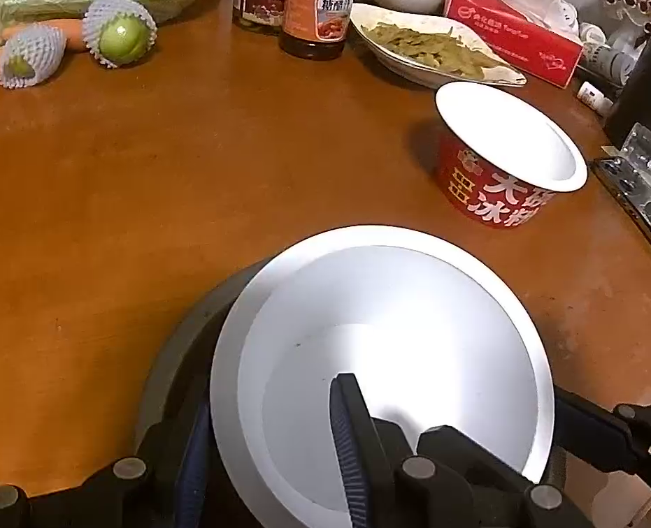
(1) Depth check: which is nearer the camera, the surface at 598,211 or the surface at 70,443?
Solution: surface at 70,443
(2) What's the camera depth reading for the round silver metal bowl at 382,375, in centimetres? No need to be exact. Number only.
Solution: 16
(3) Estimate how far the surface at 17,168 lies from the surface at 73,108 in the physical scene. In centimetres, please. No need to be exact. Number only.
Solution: 7
